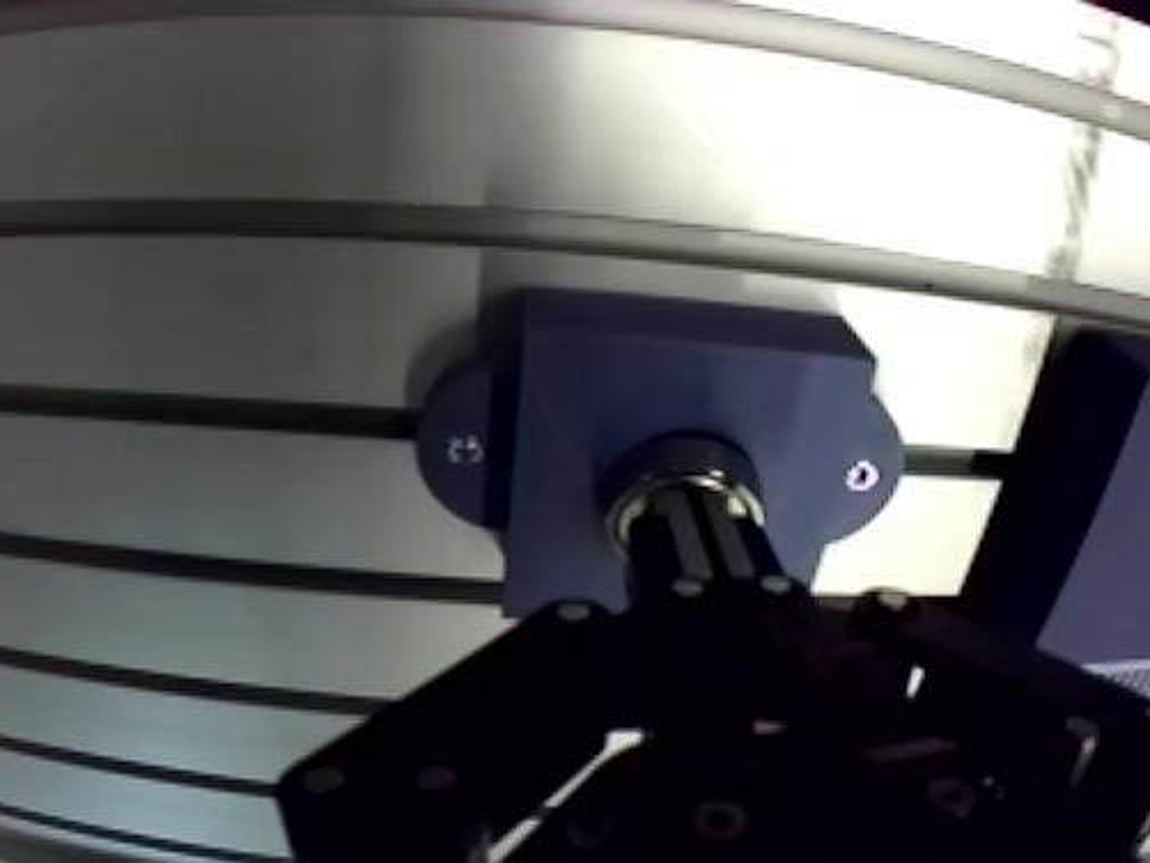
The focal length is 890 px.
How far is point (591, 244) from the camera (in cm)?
19.2
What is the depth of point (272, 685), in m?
0.256
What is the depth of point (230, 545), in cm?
22.9
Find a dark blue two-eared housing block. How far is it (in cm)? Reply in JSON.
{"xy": [577, 414], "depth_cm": 18.3}
